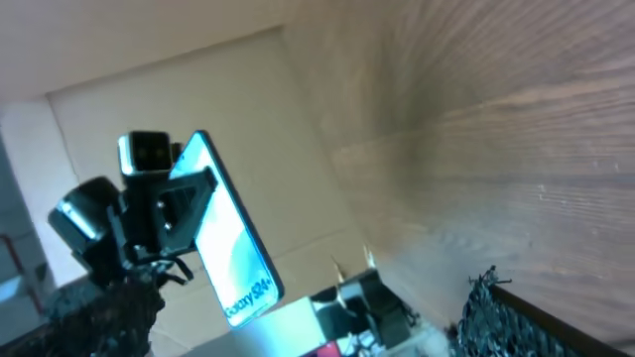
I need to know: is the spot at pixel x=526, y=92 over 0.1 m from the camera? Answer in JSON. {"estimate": true}
